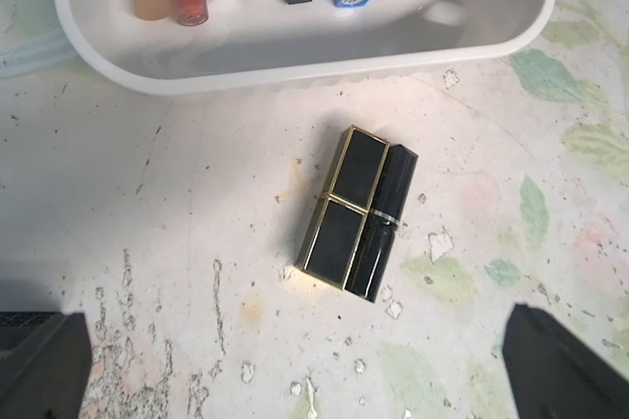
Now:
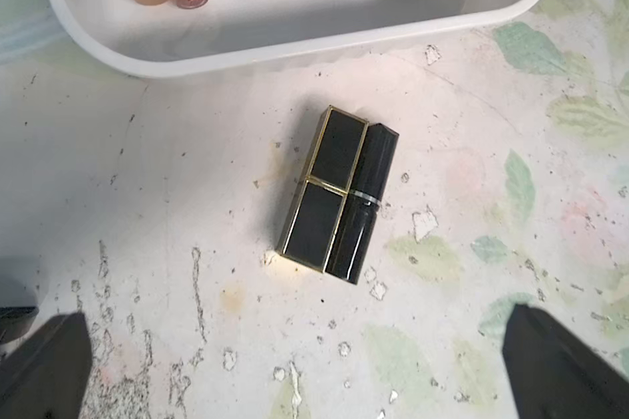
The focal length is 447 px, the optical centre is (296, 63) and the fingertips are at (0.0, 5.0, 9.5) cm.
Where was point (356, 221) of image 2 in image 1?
[375, 239]
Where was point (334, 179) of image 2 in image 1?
[355, 197]
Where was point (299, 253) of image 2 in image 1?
[319, 269]
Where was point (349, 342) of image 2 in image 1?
[364, 359]
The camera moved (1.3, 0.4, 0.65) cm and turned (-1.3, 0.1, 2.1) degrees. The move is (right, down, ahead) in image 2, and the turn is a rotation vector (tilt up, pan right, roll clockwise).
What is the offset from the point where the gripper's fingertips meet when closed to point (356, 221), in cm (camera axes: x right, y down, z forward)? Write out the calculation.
Match in image 1: (375, 239)
Lens distortion: small
With the camera's turn undone = (375, 239) rotated by (1.3, -0.1, -2.1) degrees = (380, 224)
Parallax in x = 380 - 356 = 24 px
Pixels from centre = 380 - 296 = 84 px
Depth = (focal length × move right - pixels from centre × move ahead) / parallax = (447 × 1.3 - 84 × 0.65) / 24 = (581.1 - 54.6) / 24 = 526.5 / 24 = 21.9 cm
Right of the camera ≈ 2.9 cm
Down from the camera ≈ 7.2 cm
Offset = (right, down, depth) - fingertips = (2.9, 7.2, 21.9) - (0.0, 5.0, 9.5) = (2.9, 2.2, 12.4) cm
If I closed now, would that point be between the fingertips? no
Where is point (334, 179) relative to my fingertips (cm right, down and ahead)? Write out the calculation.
Match in image 1: (355, 197)
Lens distortion: small
With the camera's turn undone = (355, 197) rotated by (1.3, -0.1, -2.1) degrees = (358, 184)
Parallax in x = 358 - 334 = 24 px
Pixels from centre = 358 - 296 = 62 px
Depth = (focal length × move right - pixels from centre × move ahead) / parallax = (447 × 1.3 - 62 × 0.65) / 24 = (581.1 - 40.3) / 24 = 540.8 / 24 = 22.5 cm
Right of the camera ≈ 1.9 cm
Down from the camera ≈ 5.4 cm
Offset = (right, down, depth) - fingertips = (1.9, 5.4, 22.5) - (0.0, 5.0, 9.5) = (1.9, 0.4, 13.0) cm
If I closed now, would that point be between the fingertips? no
